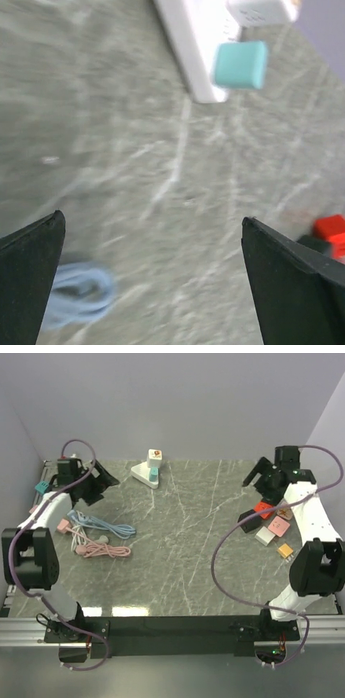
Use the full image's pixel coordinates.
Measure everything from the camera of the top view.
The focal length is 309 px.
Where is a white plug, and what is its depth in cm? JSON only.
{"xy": [260, 9], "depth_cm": 29.4}
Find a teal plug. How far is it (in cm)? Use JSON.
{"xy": [240, 64], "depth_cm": 29.5}
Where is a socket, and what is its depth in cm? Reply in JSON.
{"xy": [185, 35], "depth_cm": 28.8}
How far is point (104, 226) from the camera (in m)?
0.302
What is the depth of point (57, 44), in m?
0.242
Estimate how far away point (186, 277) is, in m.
0.399
